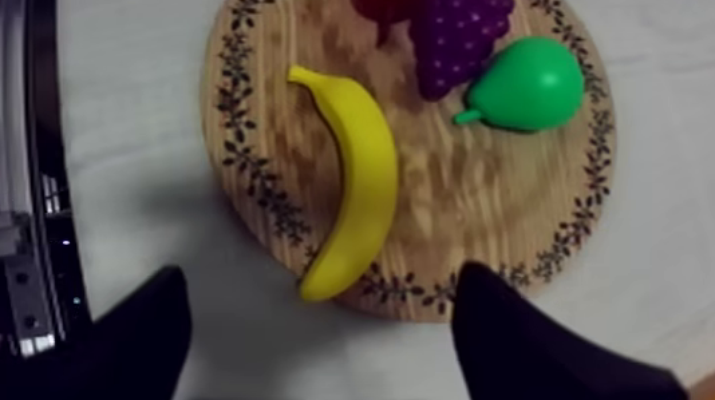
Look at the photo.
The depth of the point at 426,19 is 32.9 centimeters.
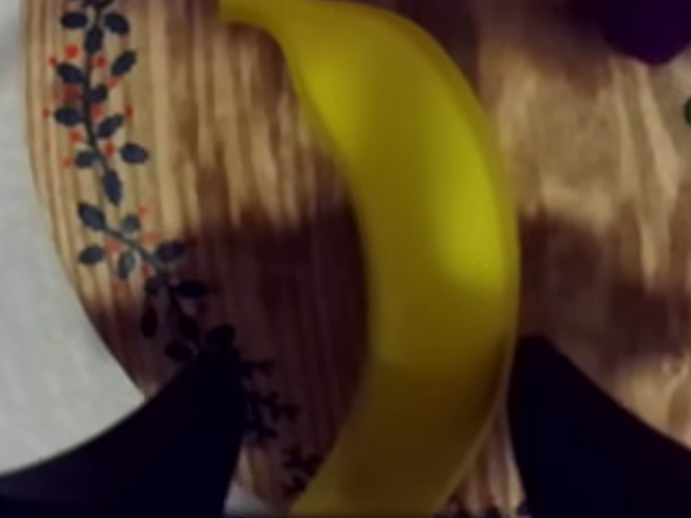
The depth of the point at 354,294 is 15.7 centimeters.
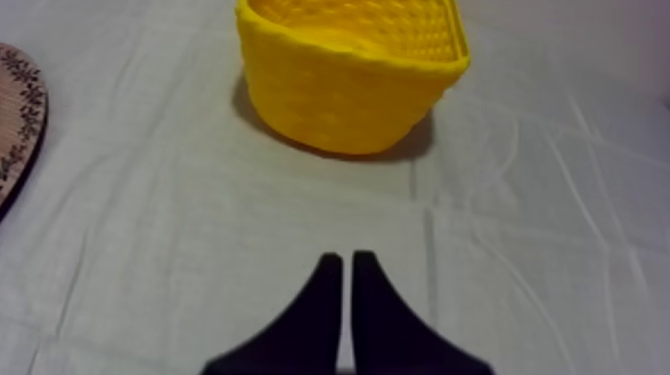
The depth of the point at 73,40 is 38.6 centimeters.
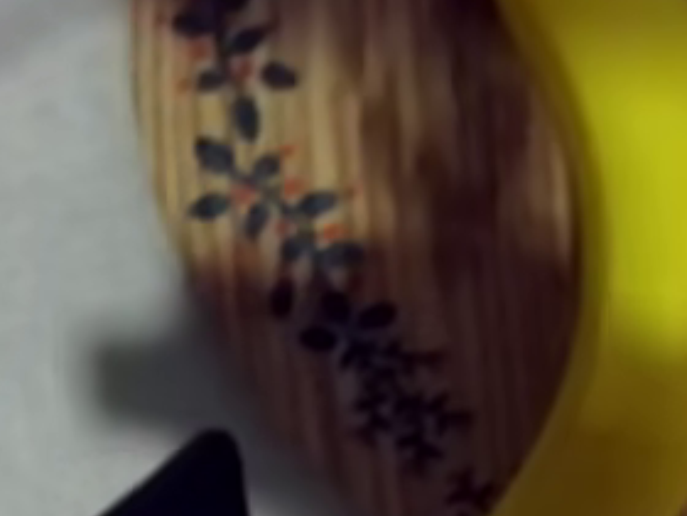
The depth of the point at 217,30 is 18.0 centimeters.
